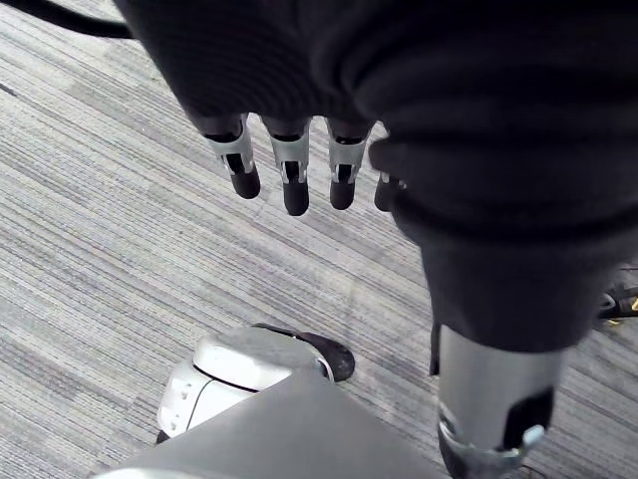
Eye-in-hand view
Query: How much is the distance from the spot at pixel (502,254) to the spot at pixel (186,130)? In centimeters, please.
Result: 67.7 cm.
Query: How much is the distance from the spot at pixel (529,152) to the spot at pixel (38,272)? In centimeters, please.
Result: 64.5 cm.
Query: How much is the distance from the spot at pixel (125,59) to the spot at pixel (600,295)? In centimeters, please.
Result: 82.2 cm.
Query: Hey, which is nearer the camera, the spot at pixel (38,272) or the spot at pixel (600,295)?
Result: The spot at pixel (600,295).
